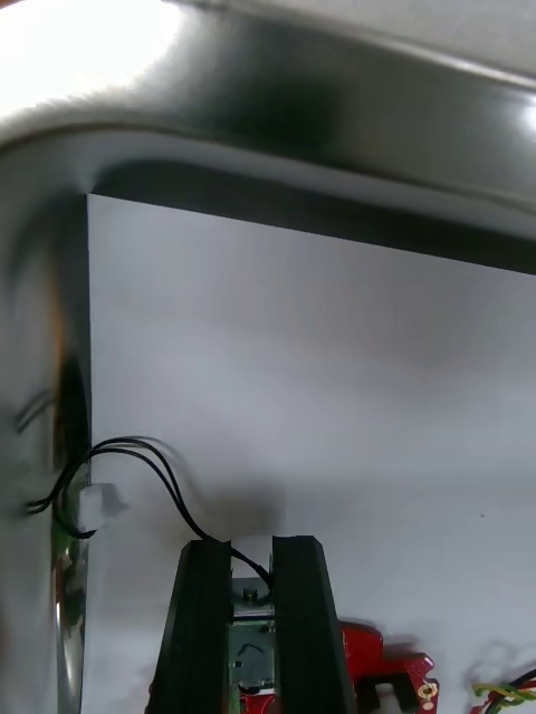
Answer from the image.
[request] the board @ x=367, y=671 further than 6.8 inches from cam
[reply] No.
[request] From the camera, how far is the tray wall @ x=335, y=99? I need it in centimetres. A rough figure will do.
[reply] Looks like 4 centimetres.
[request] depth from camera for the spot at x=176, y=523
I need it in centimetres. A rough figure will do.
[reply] 10 centimetres from the camera.
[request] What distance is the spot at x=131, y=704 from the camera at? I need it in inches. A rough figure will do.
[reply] Close to 6 inches.
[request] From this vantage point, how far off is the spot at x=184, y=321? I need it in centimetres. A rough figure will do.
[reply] 8 centimetres, roughly.
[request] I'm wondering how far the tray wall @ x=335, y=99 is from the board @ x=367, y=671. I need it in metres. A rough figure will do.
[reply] About 0.15 metres, straight-line.
